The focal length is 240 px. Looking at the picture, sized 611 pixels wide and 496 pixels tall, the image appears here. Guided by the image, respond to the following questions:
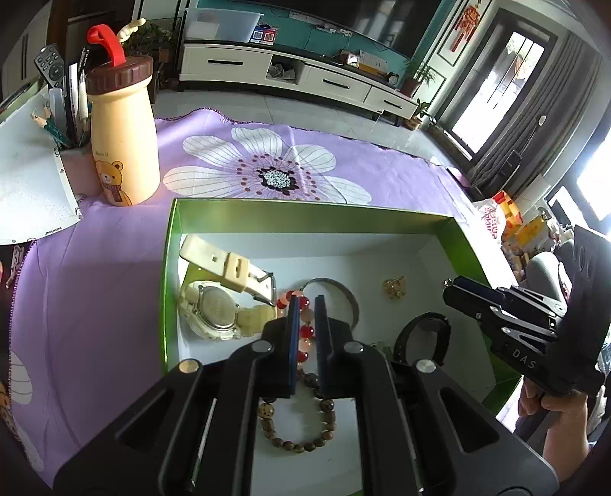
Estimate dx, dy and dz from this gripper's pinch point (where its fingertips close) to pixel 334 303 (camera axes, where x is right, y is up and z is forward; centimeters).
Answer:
(2.6, -2.0, 7.1)

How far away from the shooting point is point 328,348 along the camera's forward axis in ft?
0.25

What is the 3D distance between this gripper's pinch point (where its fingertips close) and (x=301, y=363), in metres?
0.06

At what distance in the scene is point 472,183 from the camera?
1837 mm

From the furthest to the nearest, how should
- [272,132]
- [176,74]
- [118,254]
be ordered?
[176,74]
[272,132]
[118,254]

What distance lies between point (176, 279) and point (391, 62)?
2392 millimetres

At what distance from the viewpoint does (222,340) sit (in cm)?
15.1

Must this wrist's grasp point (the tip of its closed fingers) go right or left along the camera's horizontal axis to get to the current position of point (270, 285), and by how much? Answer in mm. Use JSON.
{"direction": "left", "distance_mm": 20}

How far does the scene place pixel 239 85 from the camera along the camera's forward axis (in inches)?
52.64

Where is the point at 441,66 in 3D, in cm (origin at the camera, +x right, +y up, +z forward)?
(143.2, 185.3, 163.1)

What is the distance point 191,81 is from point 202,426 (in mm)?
1776

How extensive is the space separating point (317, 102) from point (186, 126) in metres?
1.67

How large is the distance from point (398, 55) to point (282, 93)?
3.954ft

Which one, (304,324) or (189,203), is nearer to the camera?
(189,203)

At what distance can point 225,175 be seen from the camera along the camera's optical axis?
0.828 ft

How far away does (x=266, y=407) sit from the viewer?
0.422 feet

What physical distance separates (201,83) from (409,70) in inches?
73.98

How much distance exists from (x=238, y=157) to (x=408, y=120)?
7.840 ft

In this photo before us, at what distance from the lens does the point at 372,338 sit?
19.2 centimetres

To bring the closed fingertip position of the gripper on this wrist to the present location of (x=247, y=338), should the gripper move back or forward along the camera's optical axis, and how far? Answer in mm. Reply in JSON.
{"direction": "forward", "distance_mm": 28}

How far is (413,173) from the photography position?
433mm

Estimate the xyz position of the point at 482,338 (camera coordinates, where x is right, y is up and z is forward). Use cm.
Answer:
(19.1, -10.4, 18.3)

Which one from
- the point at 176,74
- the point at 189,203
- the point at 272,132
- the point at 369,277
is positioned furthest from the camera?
the point at 176,74

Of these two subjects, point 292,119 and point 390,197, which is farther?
point 292,119

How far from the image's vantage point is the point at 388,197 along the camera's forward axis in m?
0.34

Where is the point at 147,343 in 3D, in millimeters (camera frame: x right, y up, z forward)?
(-115, -74, 130)

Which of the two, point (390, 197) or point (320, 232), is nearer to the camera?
point (320, 232)
